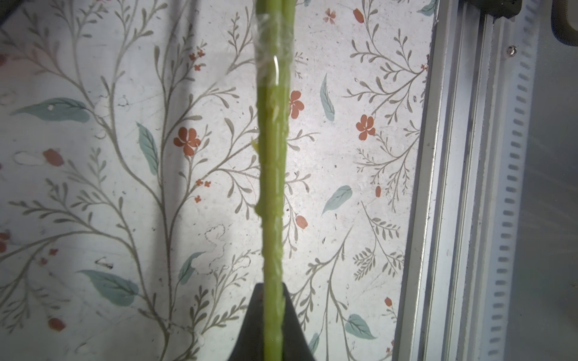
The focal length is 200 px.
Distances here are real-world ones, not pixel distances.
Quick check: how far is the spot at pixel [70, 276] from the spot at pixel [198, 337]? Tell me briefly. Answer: I'd say 78 millimeters.
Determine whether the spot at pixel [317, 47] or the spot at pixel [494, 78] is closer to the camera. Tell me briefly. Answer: The spot at pixel [317, 47], I think.
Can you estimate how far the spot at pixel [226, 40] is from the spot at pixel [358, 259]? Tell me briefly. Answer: Close to 175 millimeters.
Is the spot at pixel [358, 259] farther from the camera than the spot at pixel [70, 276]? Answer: Yes.
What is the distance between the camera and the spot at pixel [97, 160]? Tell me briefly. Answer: It's about 111 millimeters away.
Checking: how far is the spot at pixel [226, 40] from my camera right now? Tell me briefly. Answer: Close to 128 millimeters.
